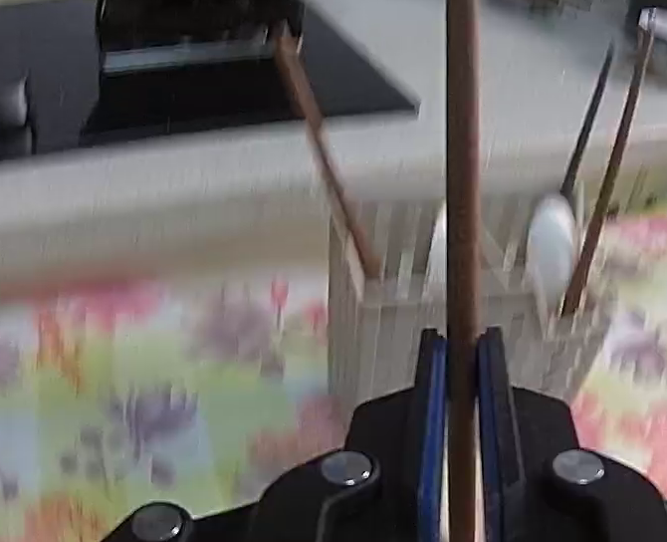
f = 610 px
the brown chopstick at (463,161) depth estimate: 10 cm
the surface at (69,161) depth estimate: 42 cm
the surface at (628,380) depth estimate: 41 cm
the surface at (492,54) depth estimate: 66 cm
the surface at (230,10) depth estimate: 55 cm
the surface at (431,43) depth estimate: 67 cm
